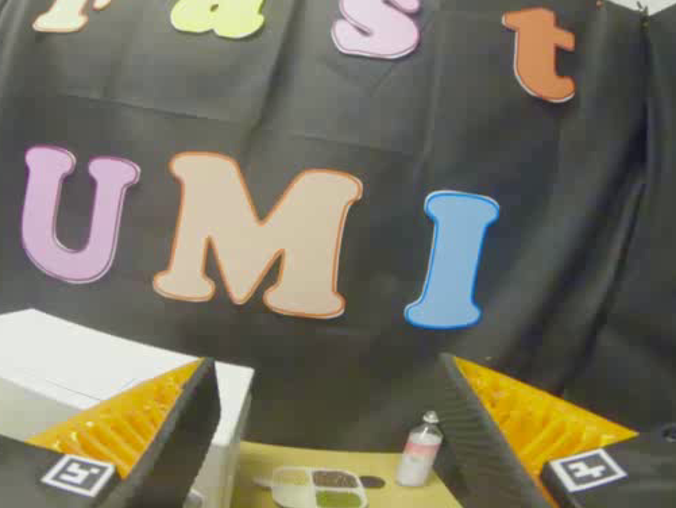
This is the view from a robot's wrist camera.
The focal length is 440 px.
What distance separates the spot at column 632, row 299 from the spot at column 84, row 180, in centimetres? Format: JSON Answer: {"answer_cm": 118.1}
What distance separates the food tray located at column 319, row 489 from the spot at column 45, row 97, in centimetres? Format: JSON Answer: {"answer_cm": 106.0}
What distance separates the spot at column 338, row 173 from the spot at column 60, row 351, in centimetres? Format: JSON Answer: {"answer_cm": 60.5}
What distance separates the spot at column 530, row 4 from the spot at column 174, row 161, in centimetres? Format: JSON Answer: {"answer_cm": 96.2}
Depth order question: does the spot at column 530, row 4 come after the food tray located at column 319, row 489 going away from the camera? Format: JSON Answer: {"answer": true}
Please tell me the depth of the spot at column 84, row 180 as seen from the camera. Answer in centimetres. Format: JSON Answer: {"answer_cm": 77.3}
